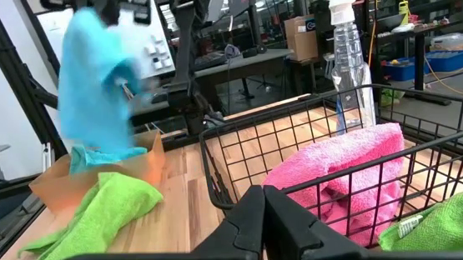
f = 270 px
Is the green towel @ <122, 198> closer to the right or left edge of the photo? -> Left.
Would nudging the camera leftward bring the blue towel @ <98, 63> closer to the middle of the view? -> Yes.
